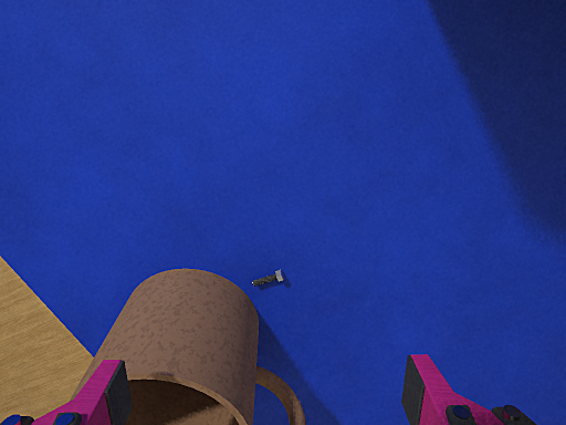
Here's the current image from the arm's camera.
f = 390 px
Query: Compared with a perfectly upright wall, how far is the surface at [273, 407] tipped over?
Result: about 90 deg
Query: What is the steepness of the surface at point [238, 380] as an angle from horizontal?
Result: about 90 deg
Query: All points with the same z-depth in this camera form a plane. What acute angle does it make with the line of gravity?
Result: about 64 deg
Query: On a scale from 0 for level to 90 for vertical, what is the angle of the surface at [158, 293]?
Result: about 89 deg
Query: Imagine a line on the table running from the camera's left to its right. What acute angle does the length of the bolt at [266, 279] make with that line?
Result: about 20 deg
